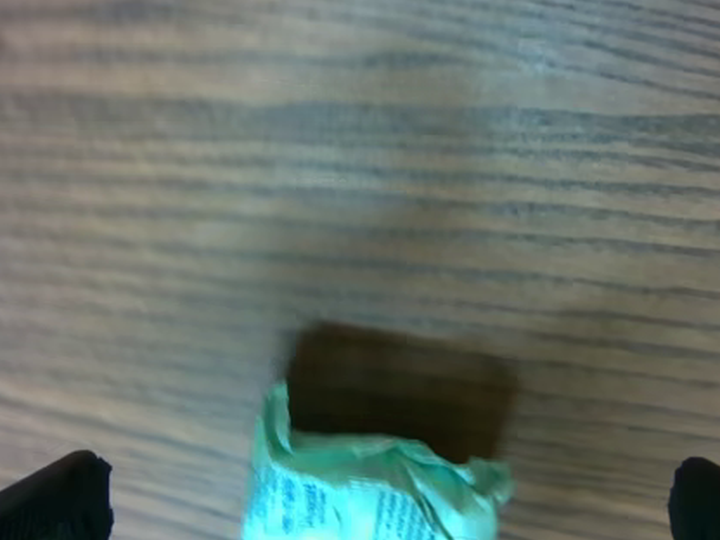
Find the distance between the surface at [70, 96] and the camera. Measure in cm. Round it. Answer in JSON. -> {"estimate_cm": 16}
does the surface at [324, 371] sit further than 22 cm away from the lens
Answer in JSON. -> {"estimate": false}
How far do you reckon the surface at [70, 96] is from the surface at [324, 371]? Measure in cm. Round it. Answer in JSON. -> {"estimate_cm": 11}
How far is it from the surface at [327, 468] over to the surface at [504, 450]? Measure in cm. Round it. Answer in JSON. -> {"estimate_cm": 6}
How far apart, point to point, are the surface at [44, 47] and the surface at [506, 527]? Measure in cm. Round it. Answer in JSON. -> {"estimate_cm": 20}
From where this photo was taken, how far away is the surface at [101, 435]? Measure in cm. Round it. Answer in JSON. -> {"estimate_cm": 19}
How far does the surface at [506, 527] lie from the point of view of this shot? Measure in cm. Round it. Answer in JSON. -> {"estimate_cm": 18}
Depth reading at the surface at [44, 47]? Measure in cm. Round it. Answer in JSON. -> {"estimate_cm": 16}
